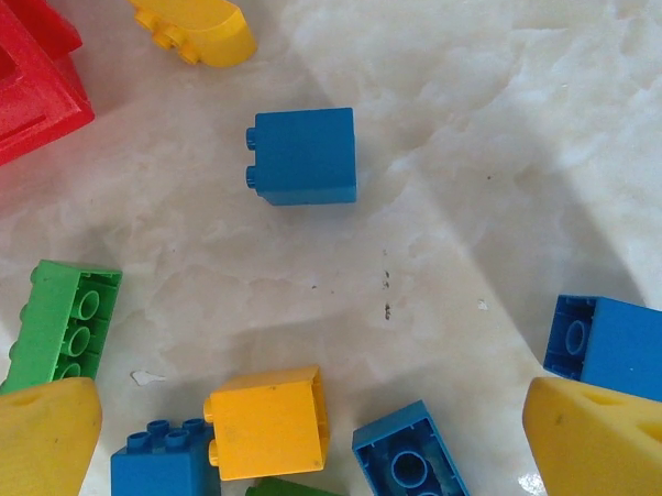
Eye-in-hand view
(1) pointing line of jaws within 0.5 inches of the blue cube
True or false?
Solution: false
